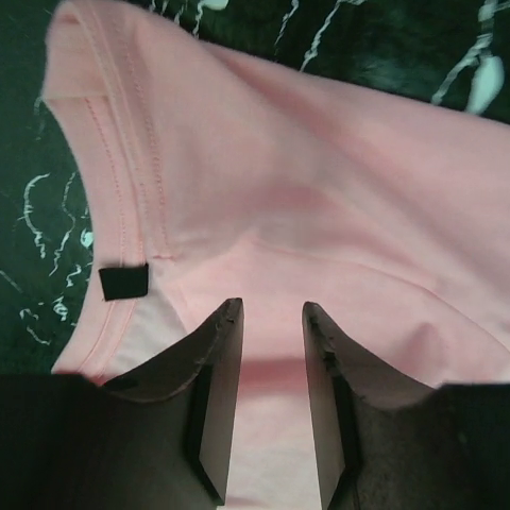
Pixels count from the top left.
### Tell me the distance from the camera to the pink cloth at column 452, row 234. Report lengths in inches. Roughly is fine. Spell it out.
Seven inches

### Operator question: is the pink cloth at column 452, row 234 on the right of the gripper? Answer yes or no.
Yes

